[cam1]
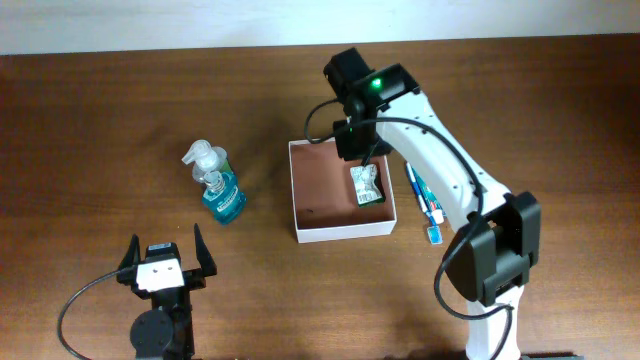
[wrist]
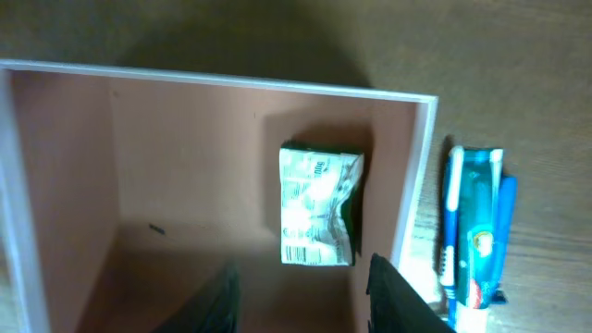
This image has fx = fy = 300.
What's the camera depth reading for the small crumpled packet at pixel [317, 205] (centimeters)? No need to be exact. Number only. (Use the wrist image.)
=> 21
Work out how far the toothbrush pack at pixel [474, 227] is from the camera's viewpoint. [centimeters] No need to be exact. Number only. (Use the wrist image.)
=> 23
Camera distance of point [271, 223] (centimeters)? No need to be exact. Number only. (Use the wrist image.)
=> 24
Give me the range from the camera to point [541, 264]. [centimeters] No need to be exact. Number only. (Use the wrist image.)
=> 25
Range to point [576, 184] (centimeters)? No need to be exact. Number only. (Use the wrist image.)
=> 23
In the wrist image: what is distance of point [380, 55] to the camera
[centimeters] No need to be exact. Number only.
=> 21
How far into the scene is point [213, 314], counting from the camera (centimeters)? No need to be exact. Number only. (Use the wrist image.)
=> 7
